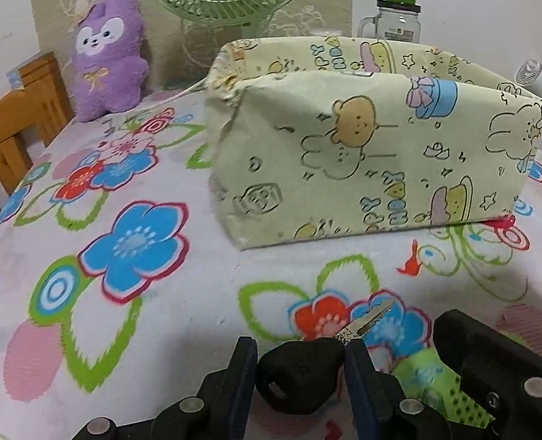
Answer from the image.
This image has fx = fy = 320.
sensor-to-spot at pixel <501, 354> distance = 0.060 m
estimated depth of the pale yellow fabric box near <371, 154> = 0.143 m
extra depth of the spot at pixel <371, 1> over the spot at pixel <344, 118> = 0.371 m
